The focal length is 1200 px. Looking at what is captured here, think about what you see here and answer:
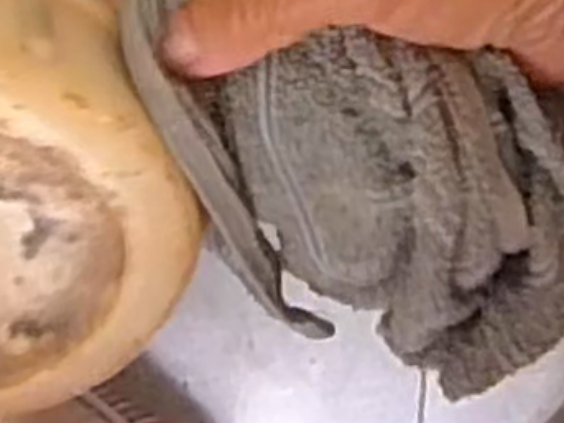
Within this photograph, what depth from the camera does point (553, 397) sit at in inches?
28.95

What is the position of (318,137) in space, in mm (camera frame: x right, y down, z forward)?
(8, -17, 273)

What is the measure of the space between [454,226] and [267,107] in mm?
51

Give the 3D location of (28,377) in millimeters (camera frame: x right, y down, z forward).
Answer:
(-67, 44, 325)

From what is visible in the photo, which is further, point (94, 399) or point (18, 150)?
point (94, 399)

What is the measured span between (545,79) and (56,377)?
15.0cm

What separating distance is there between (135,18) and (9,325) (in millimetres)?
94

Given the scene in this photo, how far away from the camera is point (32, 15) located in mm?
249

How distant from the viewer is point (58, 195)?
0.274 metres

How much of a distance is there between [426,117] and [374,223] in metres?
0.036

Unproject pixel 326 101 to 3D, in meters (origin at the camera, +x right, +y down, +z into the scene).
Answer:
(0.010, -0.025, 0.269)

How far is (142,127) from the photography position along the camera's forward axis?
0.867ft

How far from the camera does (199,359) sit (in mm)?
768

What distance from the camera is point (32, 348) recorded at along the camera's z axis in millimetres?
318

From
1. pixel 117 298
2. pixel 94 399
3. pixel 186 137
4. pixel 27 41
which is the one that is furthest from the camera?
pixel 94 399

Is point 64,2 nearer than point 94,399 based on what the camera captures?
Yes

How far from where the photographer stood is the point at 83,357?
0.322 m

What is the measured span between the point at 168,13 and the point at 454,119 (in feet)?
0.220

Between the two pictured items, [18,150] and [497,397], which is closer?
[18,150]

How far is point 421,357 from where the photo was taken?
0.339 metres

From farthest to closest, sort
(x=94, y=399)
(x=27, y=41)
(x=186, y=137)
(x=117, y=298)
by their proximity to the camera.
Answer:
(x=94, y=399) > (x=117, y=298) > (x=186, y=137) > (x=27, y=41)

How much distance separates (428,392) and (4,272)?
50.0 centimetres

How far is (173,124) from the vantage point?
267 mm
